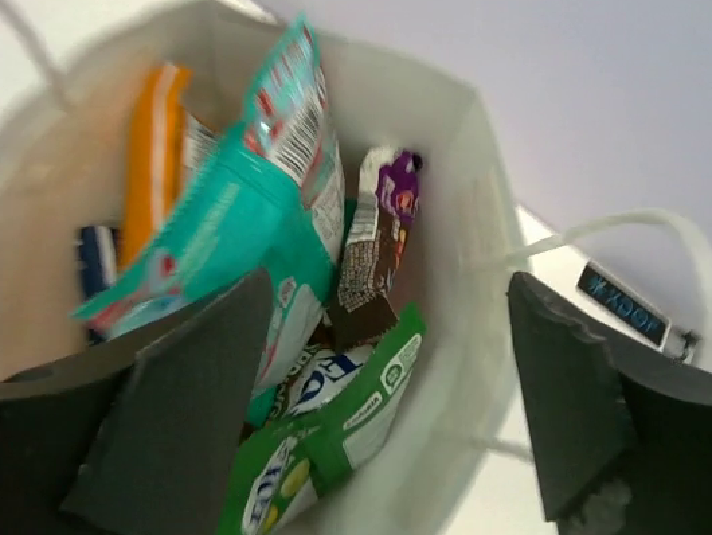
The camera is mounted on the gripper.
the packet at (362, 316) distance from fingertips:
3.9in
